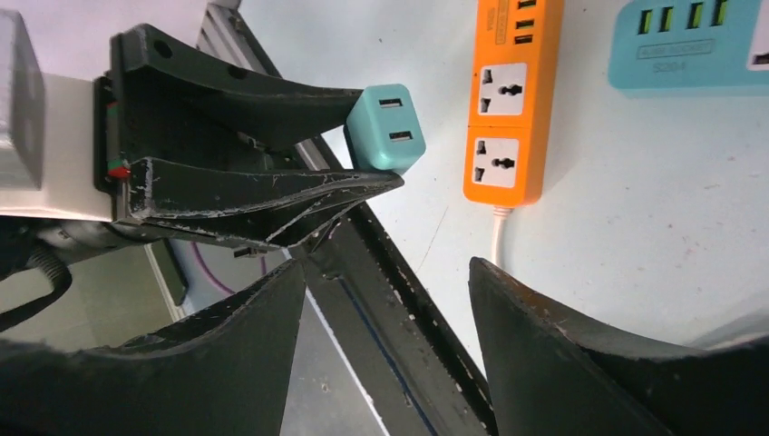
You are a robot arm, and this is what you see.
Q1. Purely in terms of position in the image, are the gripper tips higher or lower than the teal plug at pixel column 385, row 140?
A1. lower

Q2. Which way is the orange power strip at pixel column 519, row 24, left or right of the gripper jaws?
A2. right

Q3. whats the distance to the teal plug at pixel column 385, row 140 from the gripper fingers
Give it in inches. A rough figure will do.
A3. 3 in

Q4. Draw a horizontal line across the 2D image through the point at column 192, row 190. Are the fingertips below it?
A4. yes

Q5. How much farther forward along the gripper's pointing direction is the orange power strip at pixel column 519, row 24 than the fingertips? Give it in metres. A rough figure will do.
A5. 0.18 m

